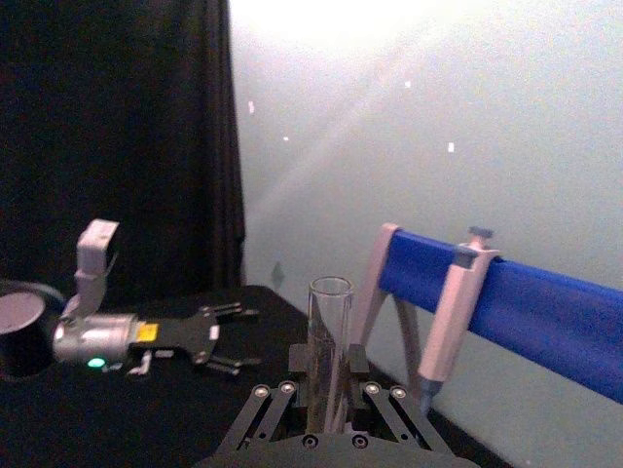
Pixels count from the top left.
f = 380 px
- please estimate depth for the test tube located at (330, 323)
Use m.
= 0.138
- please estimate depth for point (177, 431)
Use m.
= 0.487
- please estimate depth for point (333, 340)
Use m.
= 0.139
